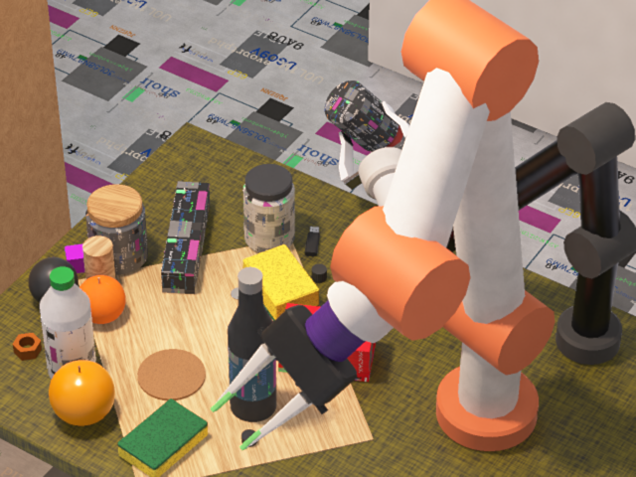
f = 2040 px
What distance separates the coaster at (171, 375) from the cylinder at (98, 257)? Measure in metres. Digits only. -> 0.19
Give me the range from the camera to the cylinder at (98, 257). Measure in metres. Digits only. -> 2.70
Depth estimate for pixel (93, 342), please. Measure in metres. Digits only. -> 2.63
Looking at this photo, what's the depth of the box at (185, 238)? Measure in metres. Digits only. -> 2.78
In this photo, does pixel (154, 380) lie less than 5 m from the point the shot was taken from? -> Yes.
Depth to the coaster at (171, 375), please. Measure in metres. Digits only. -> 2.64
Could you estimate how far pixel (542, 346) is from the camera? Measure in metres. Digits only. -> 2.49
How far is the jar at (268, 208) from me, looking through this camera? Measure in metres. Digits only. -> 2.75
